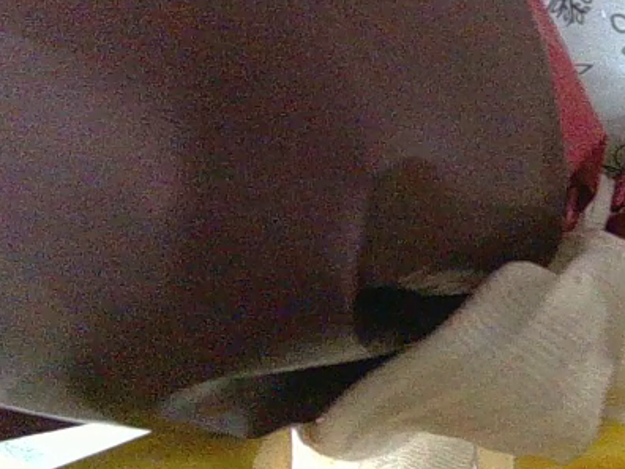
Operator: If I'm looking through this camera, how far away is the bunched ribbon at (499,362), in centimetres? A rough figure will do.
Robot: About 7 centimetres.
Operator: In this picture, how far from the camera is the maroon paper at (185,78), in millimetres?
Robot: About 50 millimetres.
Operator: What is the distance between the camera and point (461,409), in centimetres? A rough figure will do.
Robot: About 7 centimetres.
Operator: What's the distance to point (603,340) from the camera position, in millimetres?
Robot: About 67 millimetres.
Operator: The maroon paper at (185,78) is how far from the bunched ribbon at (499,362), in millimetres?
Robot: About 43 millimetres.
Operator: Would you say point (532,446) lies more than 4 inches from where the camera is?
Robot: Nope.
